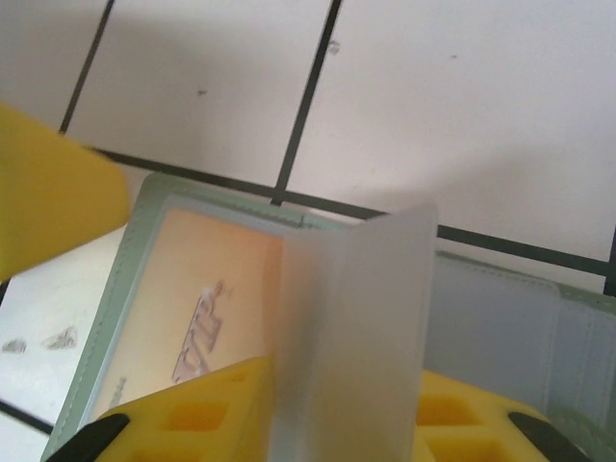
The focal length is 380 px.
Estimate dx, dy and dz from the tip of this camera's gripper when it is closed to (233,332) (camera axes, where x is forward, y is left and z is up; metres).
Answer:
(0.022, 0.025, 0.005)

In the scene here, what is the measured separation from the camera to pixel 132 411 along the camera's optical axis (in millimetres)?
65

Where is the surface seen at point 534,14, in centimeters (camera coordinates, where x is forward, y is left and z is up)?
(12.0, -7.2, 7.0)

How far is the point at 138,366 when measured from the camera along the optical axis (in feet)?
0.40

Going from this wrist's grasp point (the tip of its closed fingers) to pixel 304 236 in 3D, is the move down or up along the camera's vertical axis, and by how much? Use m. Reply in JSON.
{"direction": "up", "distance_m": 0.034}

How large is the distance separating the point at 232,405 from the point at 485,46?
127 millimetres

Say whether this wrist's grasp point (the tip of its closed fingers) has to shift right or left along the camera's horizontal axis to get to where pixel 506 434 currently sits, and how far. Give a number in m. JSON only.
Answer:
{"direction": "right", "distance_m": 0.028}

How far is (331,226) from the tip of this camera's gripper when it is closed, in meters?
0.05

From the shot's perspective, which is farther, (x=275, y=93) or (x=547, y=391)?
(x=275, y=93)

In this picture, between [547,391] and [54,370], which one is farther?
[54,370]

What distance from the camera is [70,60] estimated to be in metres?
0.16

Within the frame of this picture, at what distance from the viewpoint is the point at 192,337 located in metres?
0.12

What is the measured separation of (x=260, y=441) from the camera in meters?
0.07

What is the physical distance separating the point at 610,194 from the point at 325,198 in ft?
0.27

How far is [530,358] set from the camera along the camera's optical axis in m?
0.10

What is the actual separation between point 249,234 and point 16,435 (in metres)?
0.11

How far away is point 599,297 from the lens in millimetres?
102

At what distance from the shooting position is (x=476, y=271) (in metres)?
0.11

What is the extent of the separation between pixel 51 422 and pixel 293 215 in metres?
0.11

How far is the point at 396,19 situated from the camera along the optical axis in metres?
0.13

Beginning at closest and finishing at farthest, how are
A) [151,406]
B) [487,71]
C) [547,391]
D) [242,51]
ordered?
[151,406], [547,391], [487,71], [242,51]

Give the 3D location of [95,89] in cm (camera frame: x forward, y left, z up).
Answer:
(15.6, 8.7, 6.0)

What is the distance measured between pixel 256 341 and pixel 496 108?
10.2 cm

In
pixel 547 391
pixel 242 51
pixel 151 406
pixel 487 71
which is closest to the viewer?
pixel 151 406

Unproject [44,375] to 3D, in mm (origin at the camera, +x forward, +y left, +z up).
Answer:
(136, 95, -51)

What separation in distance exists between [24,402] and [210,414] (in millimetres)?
110

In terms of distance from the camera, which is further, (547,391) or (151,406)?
(547,391)
